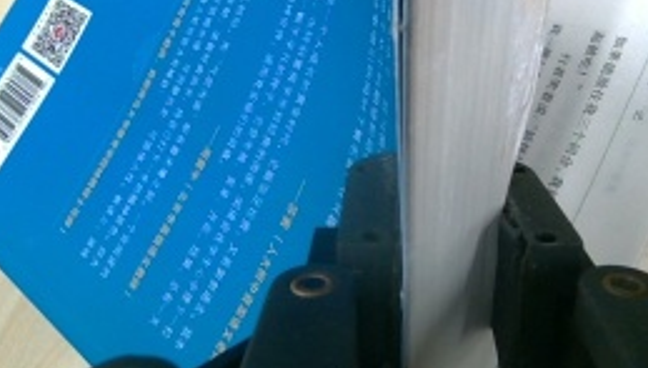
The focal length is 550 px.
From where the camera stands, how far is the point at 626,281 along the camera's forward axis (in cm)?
6.9

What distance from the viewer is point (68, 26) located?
0.244m

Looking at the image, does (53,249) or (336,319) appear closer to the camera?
(336,319)

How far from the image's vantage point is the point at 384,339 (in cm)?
8.1

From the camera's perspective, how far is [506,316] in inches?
3.23

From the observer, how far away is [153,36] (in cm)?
23.0

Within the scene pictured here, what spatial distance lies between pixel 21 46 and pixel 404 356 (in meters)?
0.237

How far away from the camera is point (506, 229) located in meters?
0.082

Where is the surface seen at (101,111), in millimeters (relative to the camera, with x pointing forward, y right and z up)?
(235, -91, 30)

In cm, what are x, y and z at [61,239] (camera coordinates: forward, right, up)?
(23.6, -10.7, -2.2)

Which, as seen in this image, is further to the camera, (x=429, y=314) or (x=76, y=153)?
(x=76, y=153)

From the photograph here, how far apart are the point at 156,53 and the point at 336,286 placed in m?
0.184

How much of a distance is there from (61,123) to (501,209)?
0.209 meters

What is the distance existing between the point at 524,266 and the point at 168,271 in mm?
171

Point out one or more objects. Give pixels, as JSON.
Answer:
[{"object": "blue back cover", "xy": [191, 76]}]

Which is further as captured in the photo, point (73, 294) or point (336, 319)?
point (73, 294)

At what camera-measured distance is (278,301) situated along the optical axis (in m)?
0.070

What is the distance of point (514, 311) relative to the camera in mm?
78
